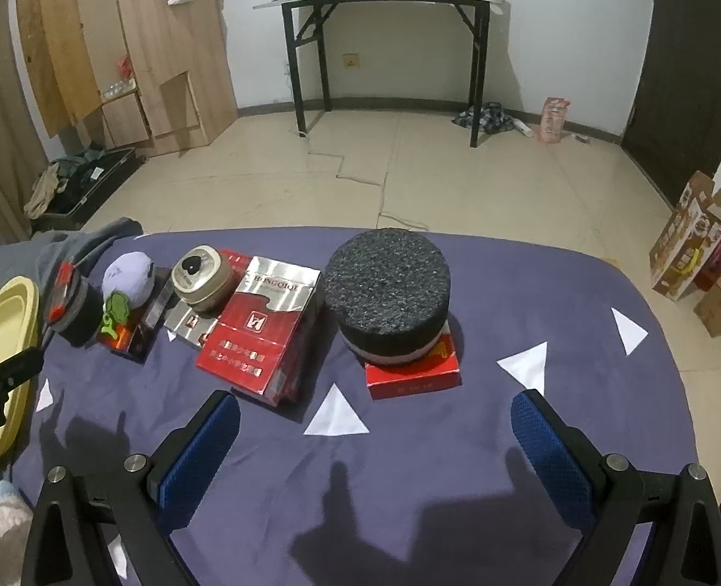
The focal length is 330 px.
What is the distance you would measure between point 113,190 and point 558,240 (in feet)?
8.151

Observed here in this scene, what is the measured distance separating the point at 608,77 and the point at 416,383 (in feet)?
8.170

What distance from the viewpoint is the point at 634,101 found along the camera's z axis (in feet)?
4.779

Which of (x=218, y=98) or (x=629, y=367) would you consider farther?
(x=218, y=98)

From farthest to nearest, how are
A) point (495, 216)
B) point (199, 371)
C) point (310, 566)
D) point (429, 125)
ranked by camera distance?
point (429, 125) → point (495, 216) → point (199, 371) → point (310, 566)

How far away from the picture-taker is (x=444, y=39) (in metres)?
1.581

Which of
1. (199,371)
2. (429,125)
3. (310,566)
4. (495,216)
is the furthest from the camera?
(429,125)

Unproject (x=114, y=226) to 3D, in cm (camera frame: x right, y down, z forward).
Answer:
(-39.9, -10.4, 43.0)

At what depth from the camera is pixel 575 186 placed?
146.4cm

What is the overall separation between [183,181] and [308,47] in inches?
44.56

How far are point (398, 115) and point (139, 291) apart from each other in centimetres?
208.0

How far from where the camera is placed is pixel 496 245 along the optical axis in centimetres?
33.5

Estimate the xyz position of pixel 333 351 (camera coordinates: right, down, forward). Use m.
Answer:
(-0.022, 0.049, 0.278)

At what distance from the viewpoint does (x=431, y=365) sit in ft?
0.766

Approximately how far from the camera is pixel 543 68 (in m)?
1.557

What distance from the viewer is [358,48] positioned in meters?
1.705

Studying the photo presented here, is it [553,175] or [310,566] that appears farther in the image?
[553,175]

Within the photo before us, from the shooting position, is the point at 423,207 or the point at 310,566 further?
the point at 423,207

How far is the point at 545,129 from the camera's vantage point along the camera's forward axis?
1.670m

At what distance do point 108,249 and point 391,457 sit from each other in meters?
0.491

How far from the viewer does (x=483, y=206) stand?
1.379 m

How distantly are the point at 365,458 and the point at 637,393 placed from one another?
241 mm

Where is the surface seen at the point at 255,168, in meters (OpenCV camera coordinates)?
(-0.561, -0.658, 1.644)
